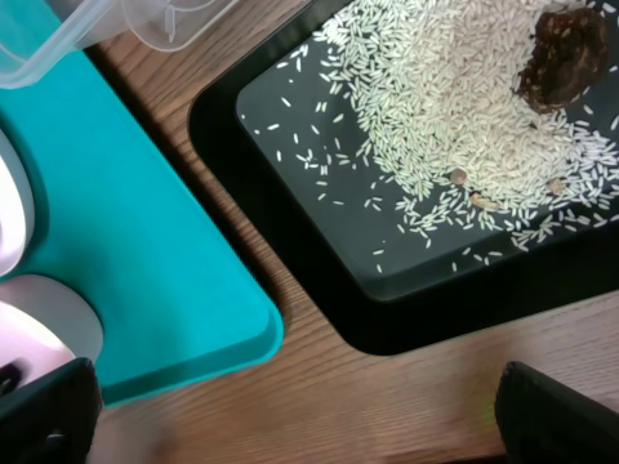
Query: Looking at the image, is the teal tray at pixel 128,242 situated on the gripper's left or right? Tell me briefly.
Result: left
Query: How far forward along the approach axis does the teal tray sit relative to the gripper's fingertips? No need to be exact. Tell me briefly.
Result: Still 208 mm.
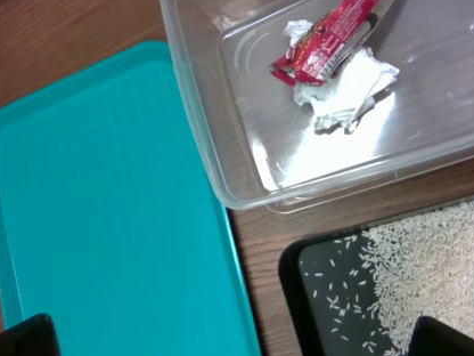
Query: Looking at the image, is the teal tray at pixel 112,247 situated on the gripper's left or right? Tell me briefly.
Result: left
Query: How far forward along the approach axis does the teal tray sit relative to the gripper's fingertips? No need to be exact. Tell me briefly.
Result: Still 274 mm.
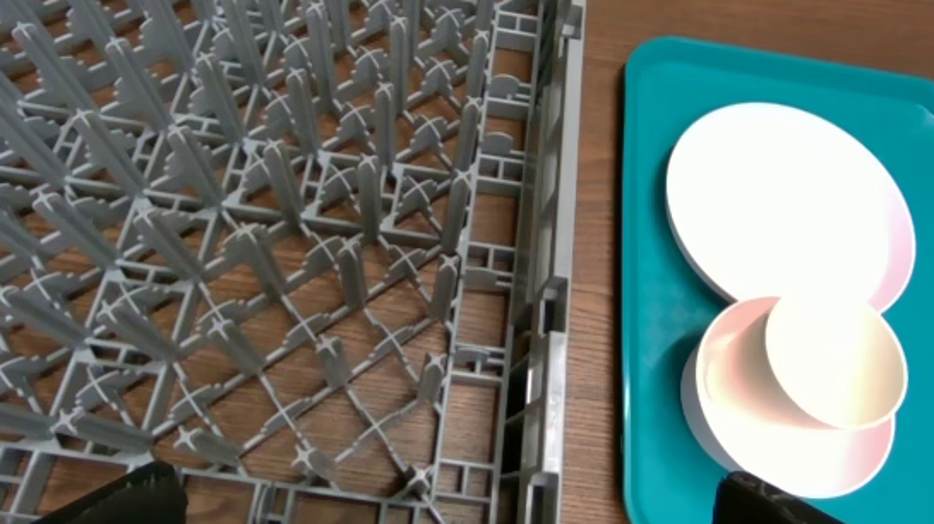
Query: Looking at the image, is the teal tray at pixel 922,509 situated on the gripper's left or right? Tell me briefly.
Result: right
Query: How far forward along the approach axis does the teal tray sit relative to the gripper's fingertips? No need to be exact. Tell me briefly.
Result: Still 188 mm.
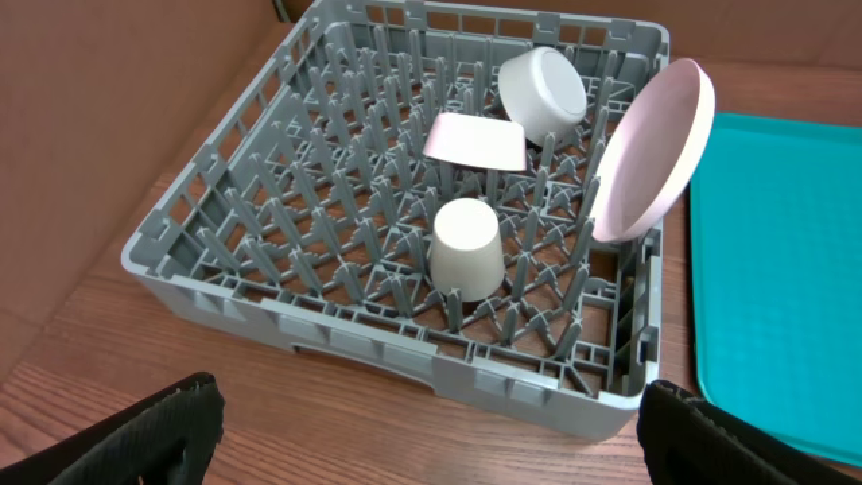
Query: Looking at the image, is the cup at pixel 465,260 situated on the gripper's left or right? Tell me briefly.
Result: right
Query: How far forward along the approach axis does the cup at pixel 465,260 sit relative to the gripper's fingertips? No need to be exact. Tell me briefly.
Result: Still 270 mm.
